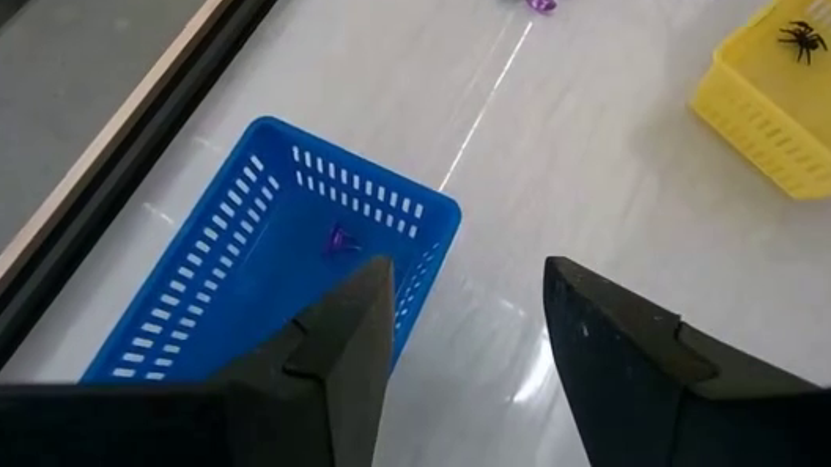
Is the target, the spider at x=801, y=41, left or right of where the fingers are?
To bring the tool in line with the spider at x=801, y=41, nudge it right.
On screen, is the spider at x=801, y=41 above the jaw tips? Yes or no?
Yes.
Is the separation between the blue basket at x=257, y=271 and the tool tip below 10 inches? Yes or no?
Yes
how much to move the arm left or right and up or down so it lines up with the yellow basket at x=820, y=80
Before approaching the yellow basket at x=820, y=80, the arm must first move 10.3 inches right and 0.3 inches up.
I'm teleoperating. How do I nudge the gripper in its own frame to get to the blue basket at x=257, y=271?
In the end effector's own frame, reaching the blue basket at x=257, y=271 takes a move of 4.0 inches left, 3.2 inches down and 5.9 inches forward.
